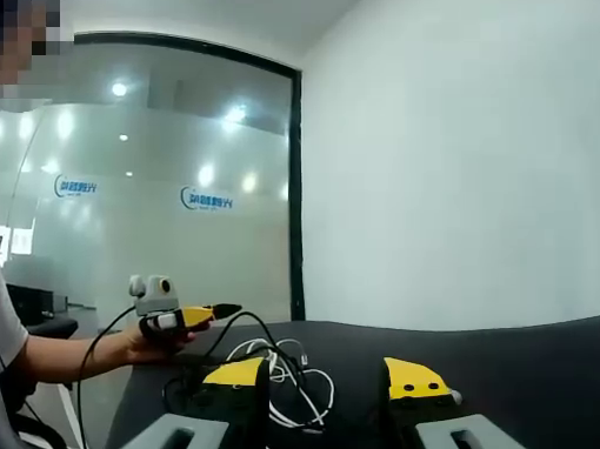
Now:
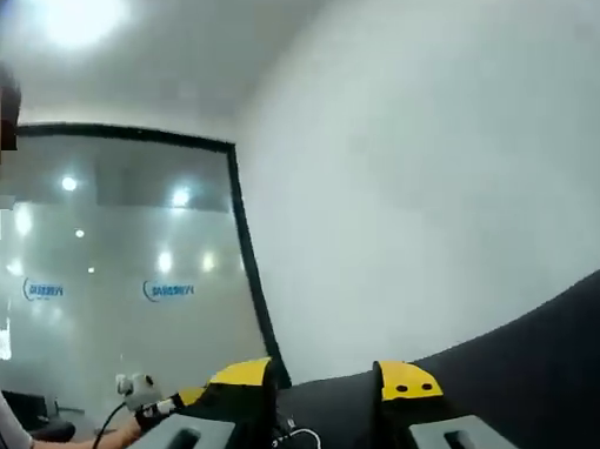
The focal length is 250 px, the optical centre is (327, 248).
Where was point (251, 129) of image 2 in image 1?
[321, 60]
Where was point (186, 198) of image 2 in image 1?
[242, 115]
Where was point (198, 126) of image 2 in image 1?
[266, 48]
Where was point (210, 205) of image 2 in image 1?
[265, 125]
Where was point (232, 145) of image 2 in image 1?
[298, 72]
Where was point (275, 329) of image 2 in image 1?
[305, 261]
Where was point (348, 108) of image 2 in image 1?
[430, 61]
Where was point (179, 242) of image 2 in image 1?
[226, 157]
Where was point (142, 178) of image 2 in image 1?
[200, 89]
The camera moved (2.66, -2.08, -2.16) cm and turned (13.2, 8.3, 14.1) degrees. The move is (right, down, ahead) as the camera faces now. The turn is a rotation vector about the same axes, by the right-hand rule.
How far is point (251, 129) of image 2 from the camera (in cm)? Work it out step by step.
In image 1: (321, 60)
Lens distortion: too large to triangulate
Estimated depth ≈ 141.9 cm
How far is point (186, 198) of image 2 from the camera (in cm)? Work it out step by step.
In image 1: (242, 115)
Lens distortion: too large to triangulate
Estimated depth ≈ 121.8 cm
